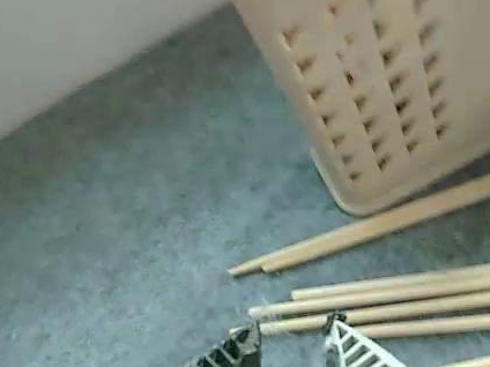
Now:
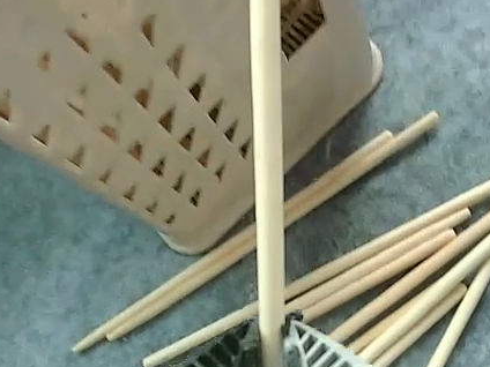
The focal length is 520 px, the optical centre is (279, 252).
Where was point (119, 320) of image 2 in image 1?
[276, 256]
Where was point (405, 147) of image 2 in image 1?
out of view
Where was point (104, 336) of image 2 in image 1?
[259, 267]
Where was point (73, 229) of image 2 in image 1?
[251, 176]
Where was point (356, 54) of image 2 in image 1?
out of view
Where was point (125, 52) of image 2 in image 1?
[393, 8]
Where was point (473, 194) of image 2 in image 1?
out of view
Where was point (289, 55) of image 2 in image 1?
out of view
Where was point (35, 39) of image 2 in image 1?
out of view
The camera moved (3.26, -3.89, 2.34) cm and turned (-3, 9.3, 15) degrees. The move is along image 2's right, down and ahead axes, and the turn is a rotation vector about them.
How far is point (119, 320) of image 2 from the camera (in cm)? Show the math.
Same point in image 1: (276, 256)
Lens distortion: small
With the camera's turn undone = (276, 256) rotated by (3, -9.3, -15) degrees = (189, 241)
Disparity in y = 241 - 320 = -79 px
Pixels from centre = 241 - 252 = -11 px
Depth = (focal length × move down - pixels from centre × move ahead) / disparity = (520 × (-3.89) - (-11) × 2.34) / (-79) = (-2022.8 - (-25.74)) / (-79) = -1997.06 / (-79) = 25.3 cm
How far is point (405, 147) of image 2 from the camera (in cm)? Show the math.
Same point in image 1: out of view, so can't triangulate
Depth by eye ≈ 24.6 cm
